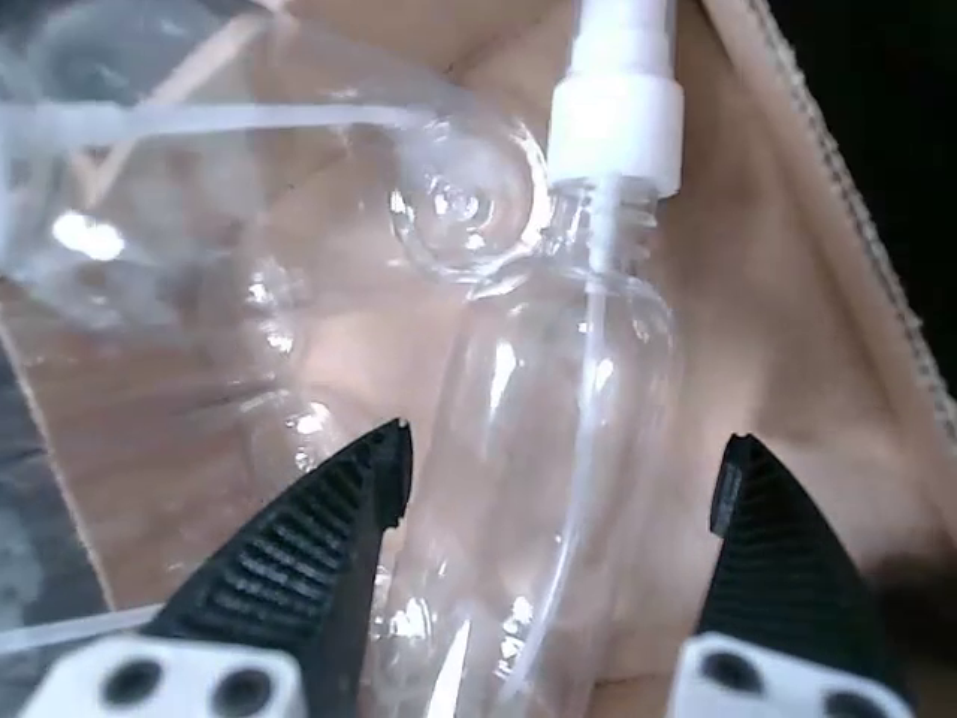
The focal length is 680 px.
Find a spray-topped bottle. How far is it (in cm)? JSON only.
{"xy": [549, 462], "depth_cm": 15.5}
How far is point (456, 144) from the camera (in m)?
0.153
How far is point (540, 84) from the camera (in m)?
0.144
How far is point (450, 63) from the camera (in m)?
0.149
